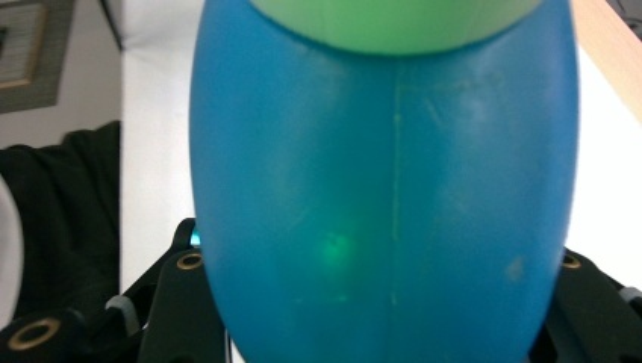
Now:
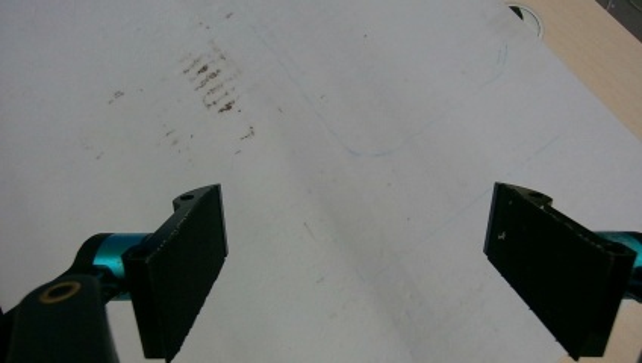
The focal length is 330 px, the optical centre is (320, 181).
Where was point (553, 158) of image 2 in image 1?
out of view
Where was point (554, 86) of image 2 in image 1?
out of view
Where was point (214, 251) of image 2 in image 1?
on the gripper
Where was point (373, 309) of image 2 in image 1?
out of view
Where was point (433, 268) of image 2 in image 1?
out of view
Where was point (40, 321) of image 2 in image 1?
on the gripper
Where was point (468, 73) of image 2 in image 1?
out of view
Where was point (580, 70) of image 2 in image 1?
out of view
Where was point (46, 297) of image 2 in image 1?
on the gripper
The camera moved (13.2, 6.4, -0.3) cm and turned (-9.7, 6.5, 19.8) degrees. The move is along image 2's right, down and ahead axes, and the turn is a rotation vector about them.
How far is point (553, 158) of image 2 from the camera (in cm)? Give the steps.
Match in image 1: out of view, so can't triangulate
Estimated depth: about 27.1 cm
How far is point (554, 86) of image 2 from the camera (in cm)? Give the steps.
Match in image 1: out of view, so can't triangulate
Estimated depth: about 28.4 cm
